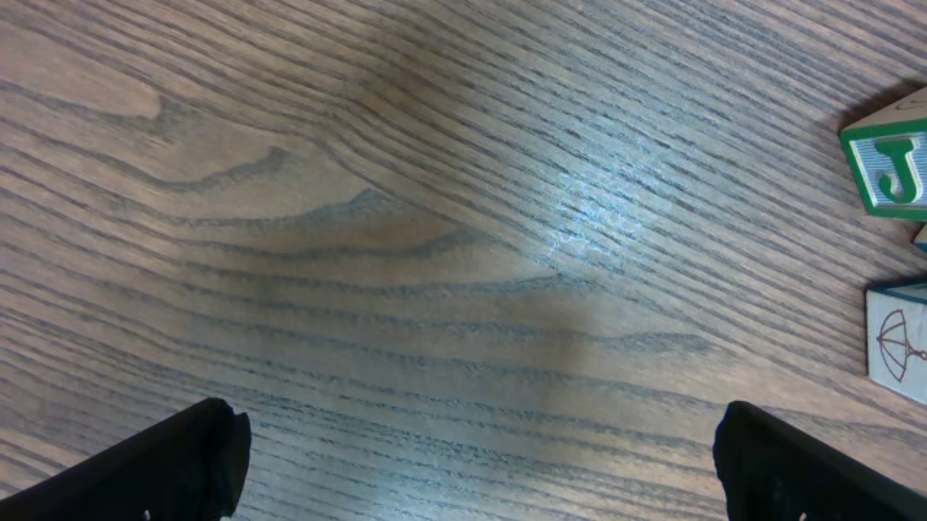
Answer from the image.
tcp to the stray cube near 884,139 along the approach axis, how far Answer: about 58mm
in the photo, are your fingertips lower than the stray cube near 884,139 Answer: yes
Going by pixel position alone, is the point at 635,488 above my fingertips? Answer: no
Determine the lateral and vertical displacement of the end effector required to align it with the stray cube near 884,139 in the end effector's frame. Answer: right: 114mm, up: 46mm
